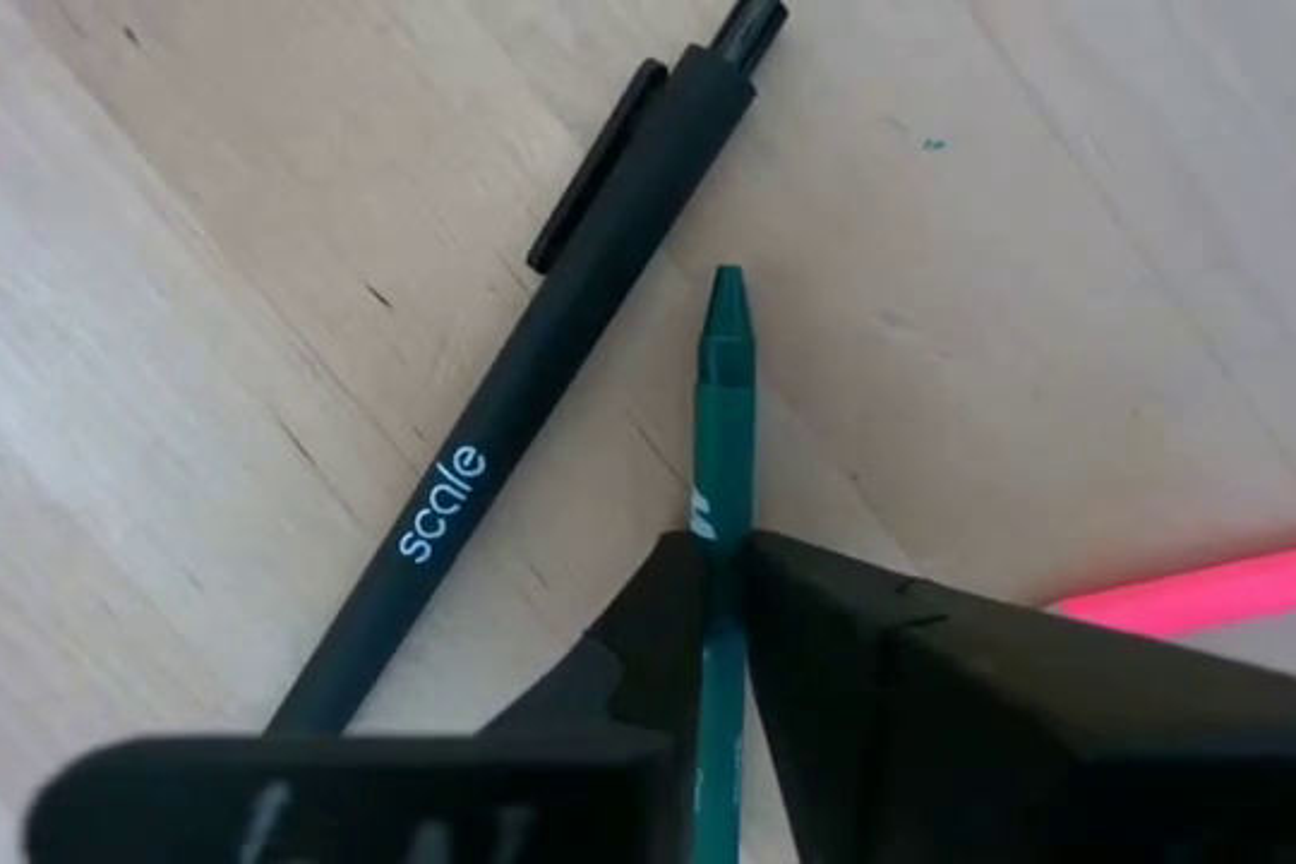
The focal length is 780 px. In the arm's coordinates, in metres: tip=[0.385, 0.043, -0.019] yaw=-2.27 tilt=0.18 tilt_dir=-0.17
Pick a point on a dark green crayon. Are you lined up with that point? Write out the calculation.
Dark green crayon: pixel (723, 361)
Spot straight below the gripper: (735, 565)
Error right in the picture: about -0.002 m
Error up in the picture: about 0.029 m
Picture right, in the arm's axes = (cos(yaw), sin(yaw)) = (cos(-2.27), sin(-2.27)) = (-0.644, -0.765)
Picture up, in the arm's axes = (-sin(yaw), cos(yaw)) = (0.765, -0.644)
Move = error right * picture right + error up * picture up = -0.002 * (-0.644, -0.765) + 0.029 * (0.765, -0.644) = (0.023, -0.017) m
Target = tip + move = (0.385, 0.043) + (0.023, -0.017) = (0.408, 0.026) m
Distance to move = sqrt(0.023^2 + (-0.017)^2) = 0.029 m
Lined up (within 0.02 m)? 0.029 >= 0.02, so no
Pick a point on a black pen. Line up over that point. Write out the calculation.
Black pen: pixel (519, 411)
Spot straight below the gripper: (735, 565)
Error right in the picture: about -0.028 m
Error up in the picture: about 0.022 m
Picture right, in the arm's axes = (cos(yaw), sin(yaw)) = (cos(-2.27), sin(-2.27)) = (-0.644, -0.765)
Picture up, in the arm's axes = (-sin(yaw), cos(yaw)) = (0.765, -0.644)
Move = error right * picture right + error up * picture up = -0.028 * (-0.644, -0.765) + 0.022 * (0.765, -0.644) = (0.035, 0.007) m
Target = tip + move = (0.385, 0.043) + (0.035, 0.007) = (0.420, 0.050) m
Distance to move = sqrt(0.035^2 + 0.007^2) = 0.036 m
Already lined up (within 0.02 m)? 0.036 >= 0.02, so no
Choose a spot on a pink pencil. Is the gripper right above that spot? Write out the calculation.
Pink pencil: pixel (1242, 584)
Spot straight below the gripper: (735, 565)
Error right in the picture: about 0.069 m
Error up in the picture: about -0.001 m
Picture right, in the arm's axes = (cos(yaw), sin(yaw)) = (cos(-2.27), sin(-2.27)) = (-0.644, -0.765)
Picture up, in the arm's axes = (-sin(yaw), cos(yaw)) = (0.765, -0.644)
Move = error right * picture right + error up * picture up = 0.069 * (-0.644, -0.765) + (-0.001) * (0.765, -0.644) = (-0.045, -0.052) m
Target = tip + move = (0.385, 0.043) + (-0.045, -0.052) = (0.340, -0.009) m
Distance to move = sqrt((-0.045)^2 + (-0.052)^2) = 0.069 m
Lined up (within 0.02 m)? 0.069 >= 0.02, so no
